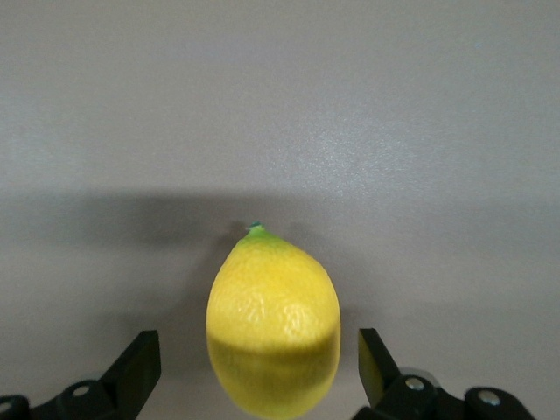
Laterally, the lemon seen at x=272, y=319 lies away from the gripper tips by 0.7 centimetres right.
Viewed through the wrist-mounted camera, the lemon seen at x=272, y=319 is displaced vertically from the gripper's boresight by 2.1 centimetres up.
